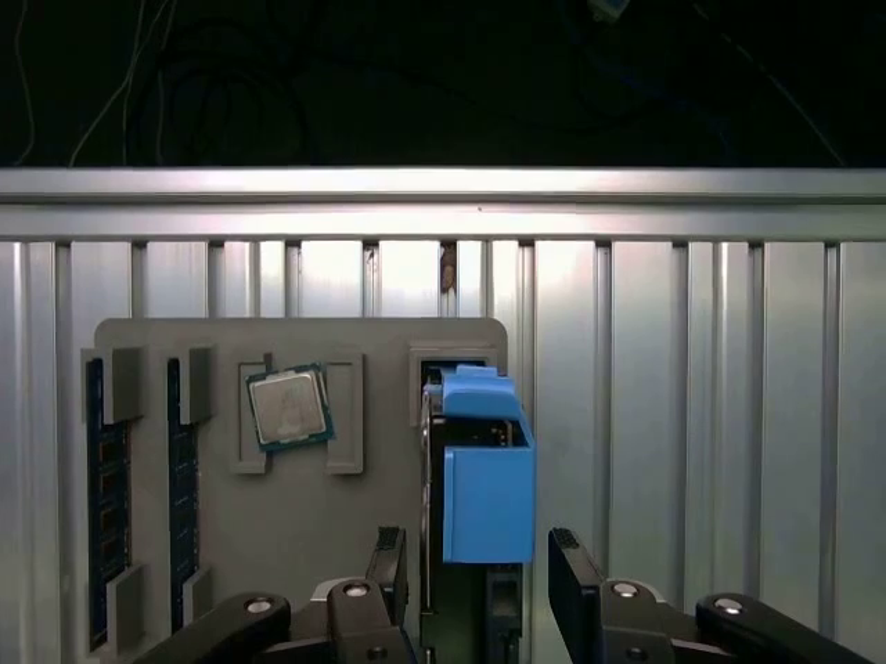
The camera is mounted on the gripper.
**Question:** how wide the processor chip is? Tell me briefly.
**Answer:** 3.7 cm, roughly.

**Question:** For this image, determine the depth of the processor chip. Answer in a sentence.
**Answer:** I'd estimate 26.1 cm.

